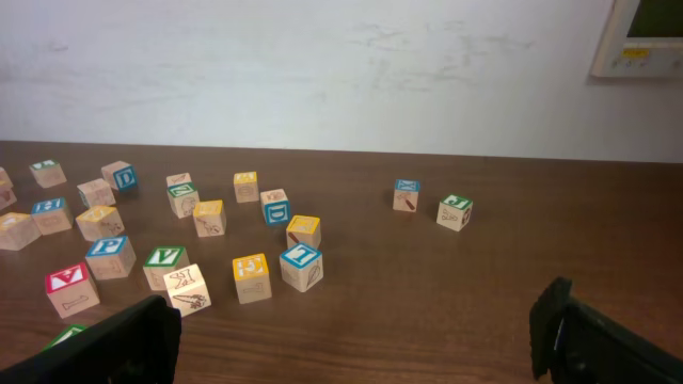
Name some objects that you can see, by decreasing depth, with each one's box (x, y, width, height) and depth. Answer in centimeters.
- wooden alphabet block: [30, 160, 36, 28], 51.8 cm
- wooden alphabet block: [101, 161, 37, 31], 50.4 cm
- white framed monitor: [591, 0, 92, 78], 49.6 cm
- wooden alphabet block: [234, 172, 25, 31], 47.0 cm
- wooden alphabet block: [77, 178, 38, 30], 45.9 cm
- wooden alphabet block: [393, 179, 27, 33], 44.6 cm
- wooden alphabet block: [168, 182, 32, 37], 44.3 cm
- wooden alphabet block: [260, 189, 31, 36], 42.6 cm
- wooden alphabet block: [31, 197, 43, 38], 41.2 cm
- wooden alphabet block: [436, 194, 37, 37], 40.7 cm
- wooden alphabet block: [193, 201, 33, 36], 40.3 cm
- wooden alphabet block: [76, 206, 49, 35], 39.1 cm
- wooden alphabet block: [286, 215, 35, 34], 36.9 cm
- wooden alphabet block: [85, 236, 52, 45], 34.0 cm
- wooden alphabet block: [143, 246, 47, 45], 33.2 cm
- wooden alphabet block: [280, 243, 43, 49], 31.8 cm
- wooden alphabet block: [233, 253, 39, 51], 31.1 cm
- wooden alphabet block: [46, 262, 53, 56], 30.4 cm
- wooden alphabet block: [163, 265, 48, 52], 29.9 cm

